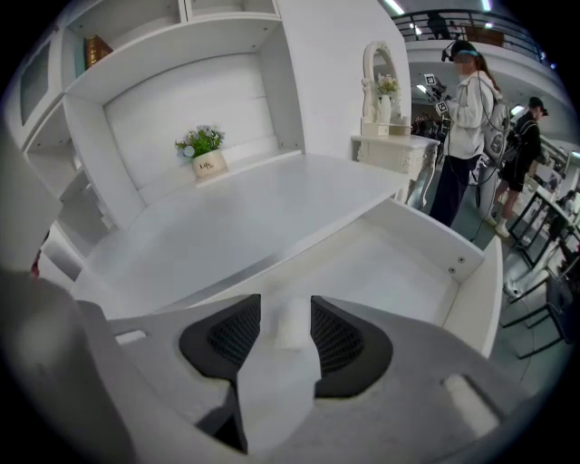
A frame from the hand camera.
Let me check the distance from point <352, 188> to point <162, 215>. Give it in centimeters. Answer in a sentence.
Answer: The Euclidean distance from point <352, 188> to point <162, 215> measures 46 centimetres.
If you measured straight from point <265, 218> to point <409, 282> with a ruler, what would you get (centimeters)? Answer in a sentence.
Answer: Point <265, 218> and point <409, 282> sit about 27 centimetres from each other.
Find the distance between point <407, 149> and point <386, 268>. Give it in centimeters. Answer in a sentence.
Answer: The straight-line distance between point <407, 149> and point <386, 268> is 78 centimetres.
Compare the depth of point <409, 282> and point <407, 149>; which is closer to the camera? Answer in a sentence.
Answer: Of the two, point <409, 282> and point <407, 149>, the one nearest the camera is point <409, 282>.
